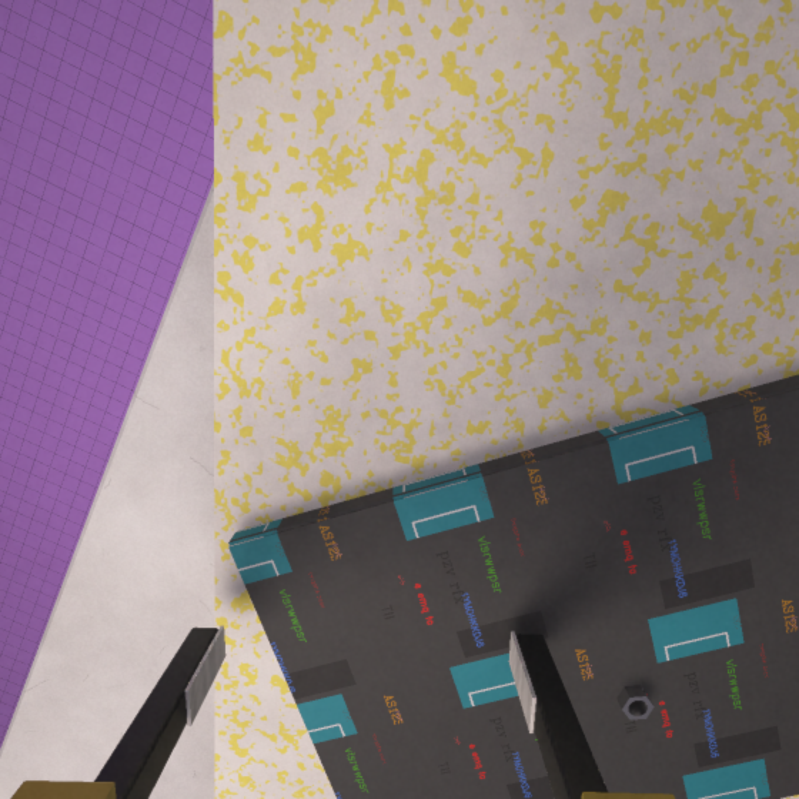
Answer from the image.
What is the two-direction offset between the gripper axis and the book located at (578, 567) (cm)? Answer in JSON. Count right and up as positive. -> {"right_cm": 7, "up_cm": 3}
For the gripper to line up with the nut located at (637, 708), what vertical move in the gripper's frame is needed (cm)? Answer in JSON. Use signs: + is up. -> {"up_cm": -3}
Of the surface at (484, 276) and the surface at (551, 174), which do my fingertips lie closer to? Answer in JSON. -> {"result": "surface at (484, 276)"}
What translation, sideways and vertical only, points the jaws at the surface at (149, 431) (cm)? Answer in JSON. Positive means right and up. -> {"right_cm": -7, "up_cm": 7}
